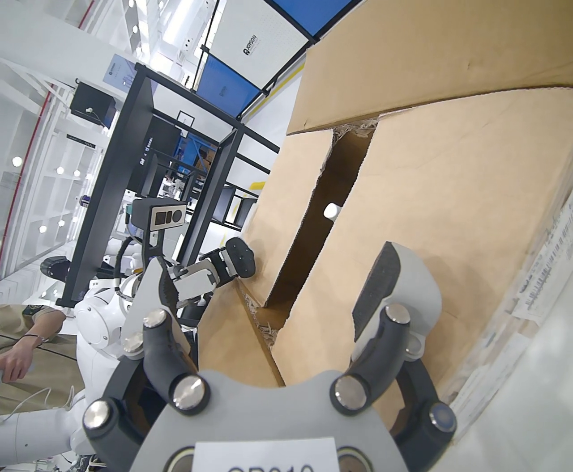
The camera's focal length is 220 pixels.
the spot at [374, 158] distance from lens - 16.6 cm
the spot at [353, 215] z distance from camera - 17.1 cm
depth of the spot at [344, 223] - 17.8 cm
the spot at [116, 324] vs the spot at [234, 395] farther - the spot at [116, 324]
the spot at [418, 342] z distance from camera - 7.2 cm
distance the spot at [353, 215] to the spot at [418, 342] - 11.2 cm
